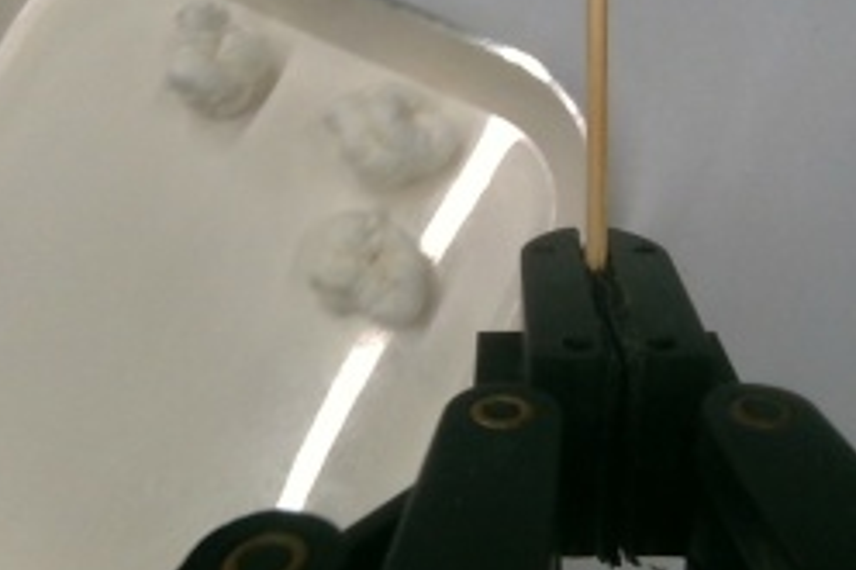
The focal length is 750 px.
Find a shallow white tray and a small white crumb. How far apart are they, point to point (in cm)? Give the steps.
Shallow white tray: pixel (81, 381), depth ≈ 15.6 cm
Small white crumb: pixel (391, 129), depth ≈ 14.5 cm
Difference across the image ≈ 8.4 cm
Depth difference = 15.6 - 14.5 = 1.1 cm
Distance = √(difference across the image² + depth difference²) = √(8.4² + 1.1²) = 8.5 cm
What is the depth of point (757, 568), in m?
0.06
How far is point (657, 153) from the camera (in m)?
0.16
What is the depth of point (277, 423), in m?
0.15
